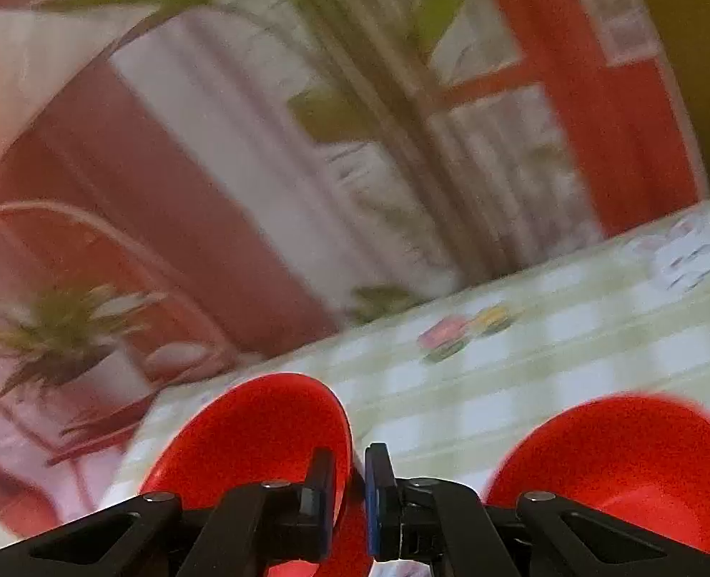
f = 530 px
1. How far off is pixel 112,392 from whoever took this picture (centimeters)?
Pixel 112,392 appears at a camera distance of 66.8 cm.
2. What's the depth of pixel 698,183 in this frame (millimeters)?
In camera coordinates, pixel 698,183 has a depth of 396 mm.
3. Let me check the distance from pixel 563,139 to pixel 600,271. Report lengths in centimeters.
The real-world distance between pixel 563,139 and pixel 600,271 is approximately 11.3 cm.
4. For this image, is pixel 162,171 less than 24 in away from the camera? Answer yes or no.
Yes.
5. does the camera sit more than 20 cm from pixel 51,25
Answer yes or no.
Yes.
